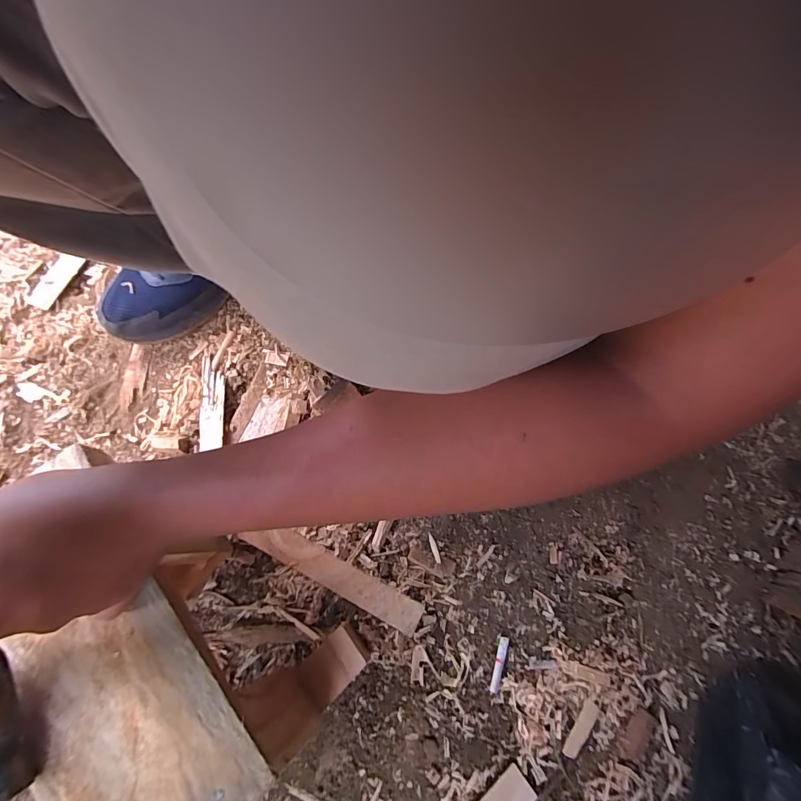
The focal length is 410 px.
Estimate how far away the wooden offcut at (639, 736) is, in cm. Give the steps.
Edge pixels: (646, 710), (627, 760)
True span ≈ 4.8 cm
Apparent span = √((646 - 627)² + (760 - 710)²) = 53 px
Depth = focal length · true span / apparent span = 410 · 4.8 / 53 = 37.1 cm
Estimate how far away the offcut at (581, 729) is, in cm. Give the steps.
Edge pixels: (595, 702), (568, 758)
True span ≈ 5.5 cm
Apparent span = √((595 - 568)² + (758 - 702)²) = 62 px
Depth = focal length · true span / apparent span = 410 · 5.5 / 62 = 36.4 cm
